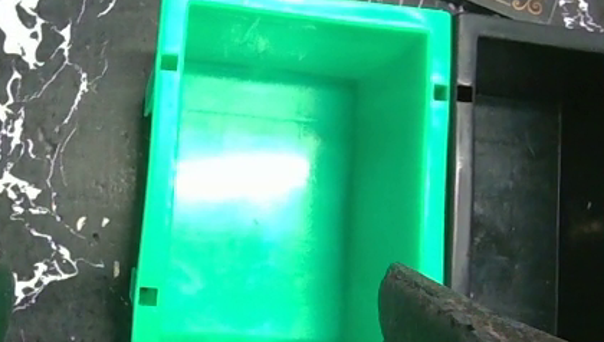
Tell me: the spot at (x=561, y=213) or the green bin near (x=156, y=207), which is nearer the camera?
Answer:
The green bin near (x=156, y=207).
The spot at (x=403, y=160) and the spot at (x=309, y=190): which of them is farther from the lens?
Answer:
The spot at (x=309, y=190).
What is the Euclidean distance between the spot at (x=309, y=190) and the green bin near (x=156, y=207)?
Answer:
116 millimetres.
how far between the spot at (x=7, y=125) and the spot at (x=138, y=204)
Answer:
75 millimetres.
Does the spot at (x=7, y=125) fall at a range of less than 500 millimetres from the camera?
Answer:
Yes.
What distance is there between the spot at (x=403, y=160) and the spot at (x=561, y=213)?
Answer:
133 millimetres.
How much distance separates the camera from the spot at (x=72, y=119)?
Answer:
297 millimetres.
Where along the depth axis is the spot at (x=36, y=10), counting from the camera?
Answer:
298 millimetres.
